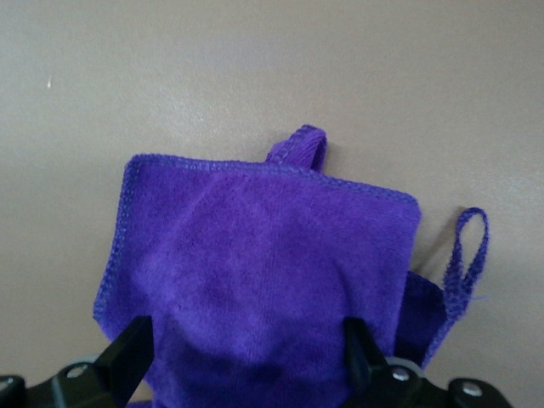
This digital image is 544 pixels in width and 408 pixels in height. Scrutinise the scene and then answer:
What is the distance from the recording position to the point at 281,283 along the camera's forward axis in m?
0.13

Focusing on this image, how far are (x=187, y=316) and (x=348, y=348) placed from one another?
67 millimetres

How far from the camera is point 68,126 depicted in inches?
6.63

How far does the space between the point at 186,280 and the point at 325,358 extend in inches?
2.55

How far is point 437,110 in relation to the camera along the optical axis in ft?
0.48

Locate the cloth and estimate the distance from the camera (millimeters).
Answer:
(263,255), 129 millimeters

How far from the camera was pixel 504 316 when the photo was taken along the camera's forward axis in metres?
0.15

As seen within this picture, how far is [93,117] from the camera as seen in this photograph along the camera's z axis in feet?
0.55

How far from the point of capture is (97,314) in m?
0.15

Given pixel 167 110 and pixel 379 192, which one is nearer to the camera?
pixel 379 192

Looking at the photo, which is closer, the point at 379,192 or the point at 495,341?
the point at 379,192

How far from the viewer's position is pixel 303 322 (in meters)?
0.13

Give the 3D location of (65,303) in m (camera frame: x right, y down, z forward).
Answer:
(-0.111, 0.052, 0.173)

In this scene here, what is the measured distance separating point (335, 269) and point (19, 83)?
0.607ft

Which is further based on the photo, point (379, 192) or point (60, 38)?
point (60, 38)

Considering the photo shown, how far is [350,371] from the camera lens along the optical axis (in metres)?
0.13

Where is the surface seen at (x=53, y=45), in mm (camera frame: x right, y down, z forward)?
(-113, -82, 167)

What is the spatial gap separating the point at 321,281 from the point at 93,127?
13.6cm
